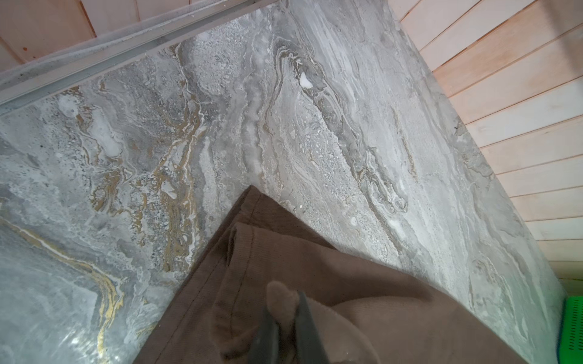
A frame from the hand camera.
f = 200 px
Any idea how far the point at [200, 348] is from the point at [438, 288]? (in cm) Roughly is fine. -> 33 centimetres.
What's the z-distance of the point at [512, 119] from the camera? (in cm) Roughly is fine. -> 41 centimetres.
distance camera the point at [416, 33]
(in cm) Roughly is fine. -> 41 centimetres.
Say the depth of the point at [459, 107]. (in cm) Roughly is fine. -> 45 centimetres.
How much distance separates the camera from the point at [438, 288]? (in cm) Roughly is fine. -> 30 centimetres.
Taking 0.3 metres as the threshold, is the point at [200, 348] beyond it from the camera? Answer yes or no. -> No.
